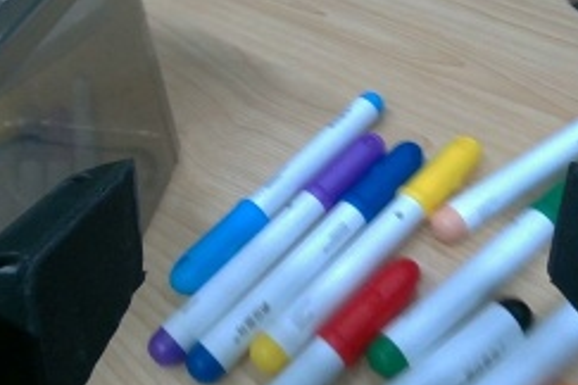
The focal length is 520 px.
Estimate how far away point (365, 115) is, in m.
0.254
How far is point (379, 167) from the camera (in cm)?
22.8
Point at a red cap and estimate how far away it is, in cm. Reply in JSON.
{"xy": [384, 295], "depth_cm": 19.0}
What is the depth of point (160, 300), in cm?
21.7
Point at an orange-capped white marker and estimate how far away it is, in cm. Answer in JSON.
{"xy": [486, 198], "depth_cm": 21.4}
